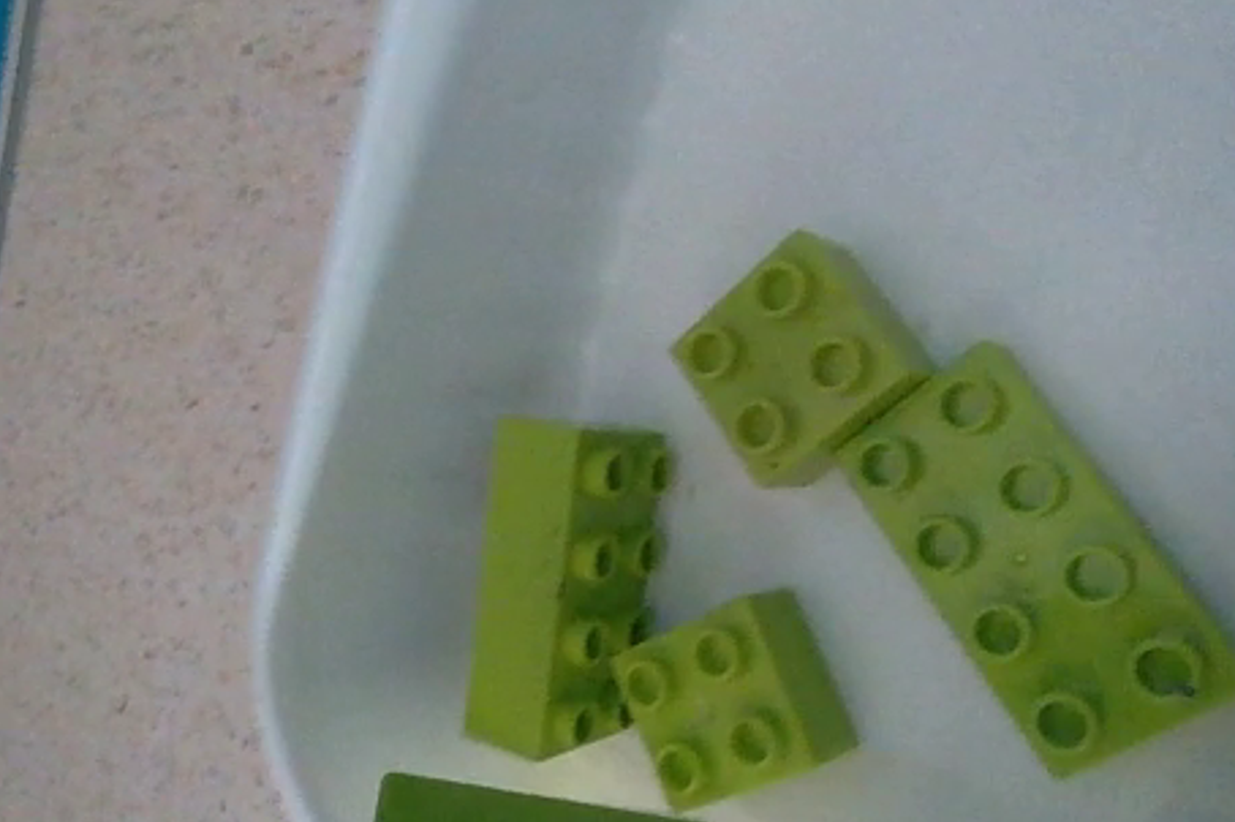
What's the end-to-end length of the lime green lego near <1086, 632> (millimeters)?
61
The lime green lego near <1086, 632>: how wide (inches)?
1.2
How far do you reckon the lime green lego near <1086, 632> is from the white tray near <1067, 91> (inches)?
3.3
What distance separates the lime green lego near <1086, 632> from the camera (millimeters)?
159
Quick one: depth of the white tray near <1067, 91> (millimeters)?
165
